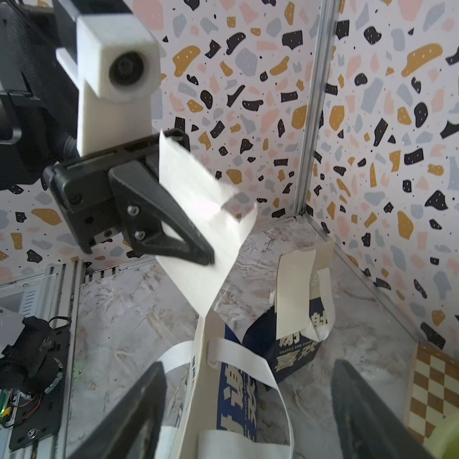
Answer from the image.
* **gripper approach offset of the lined white receipt scrap at (201, 195):** 8 cm
* **the lined white receipt scrap at (201, 195) left-right offset from the jaws:** left 3 cm
* **Own-frame vertical end effector shift toward the lined white receipt scrap at (201, 195):** up
